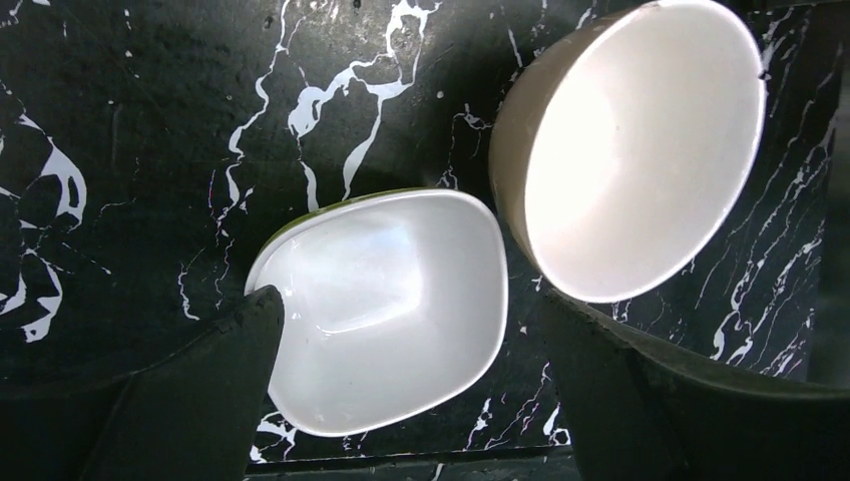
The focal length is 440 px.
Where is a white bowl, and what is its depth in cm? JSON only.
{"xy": [626, 130], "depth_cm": 21.5}
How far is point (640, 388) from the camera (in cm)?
8.3
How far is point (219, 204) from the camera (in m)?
0.17
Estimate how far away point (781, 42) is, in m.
0.25
